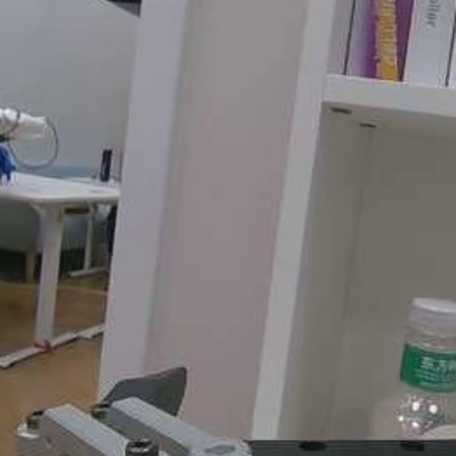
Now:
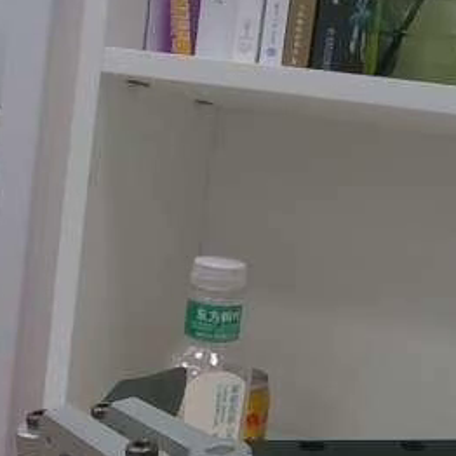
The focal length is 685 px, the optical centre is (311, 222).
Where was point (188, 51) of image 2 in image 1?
[397, 77]
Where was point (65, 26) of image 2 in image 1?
[199, 43]
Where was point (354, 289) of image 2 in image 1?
out of view
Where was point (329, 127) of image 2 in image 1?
out of view
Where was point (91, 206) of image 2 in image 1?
[304, 245]
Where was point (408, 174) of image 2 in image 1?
out of view
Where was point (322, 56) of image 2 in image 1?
out of view
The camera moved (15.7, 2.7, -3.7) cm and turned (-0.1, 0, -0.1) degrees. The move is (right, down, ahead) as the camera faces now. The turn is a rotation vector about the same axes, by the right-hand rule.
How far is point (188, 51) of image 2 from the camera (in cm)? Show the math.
Same point in image 1: (397, 77)
Lens distortion: small
With the camera's turn undone = (397, 77) rotated by (0.1, 0, 0.1) degrees = (397, 76)
Disparity in x = 397 - 188 = 209 px
Pixels from centre = 397 - 311 = 86 px
Depth = (focal length × move right - pixels from centre × move ahead) / disparity = (685 × 15.7 - 86 × (-3.7)) / 209 = (10754.5 - (-318.2)) / 209 = 11072.7 / 209 = 53.0 cm
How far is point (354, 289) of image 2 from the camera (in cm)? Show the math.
Same point in image 1: out of view, so can't triangulate
Depth by eye ≈ 69.3 cm
